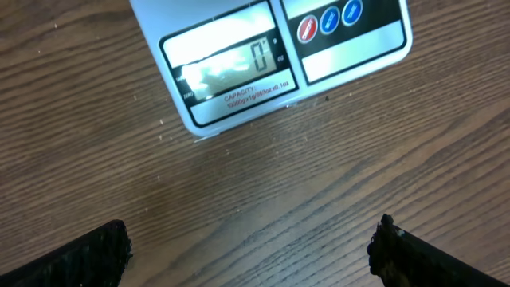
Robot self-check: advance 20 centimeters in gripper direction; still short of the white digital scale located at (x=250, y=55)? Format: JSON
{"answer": false}
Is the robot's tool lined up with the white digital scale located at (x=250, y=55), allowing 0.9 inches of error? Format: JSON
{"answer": false}
